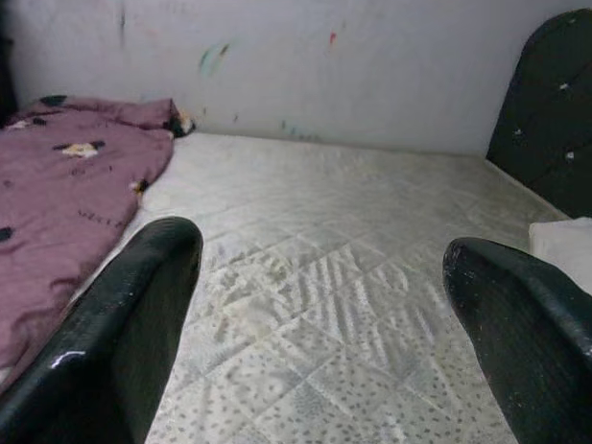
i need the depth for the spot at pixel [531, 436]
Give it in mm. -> 68 millimeters
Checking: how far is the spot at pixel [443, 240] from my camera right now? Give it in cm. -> 94.3 centimeters
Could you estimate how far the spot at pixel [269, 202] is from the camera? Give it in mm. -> 1013 millimeters
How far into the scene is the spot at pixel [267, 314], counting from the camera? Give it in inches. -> 25.8 inches
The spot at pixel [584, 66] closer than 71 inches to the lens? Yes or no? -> yes
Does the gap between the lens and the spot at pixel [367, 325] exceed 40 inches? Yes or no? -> no
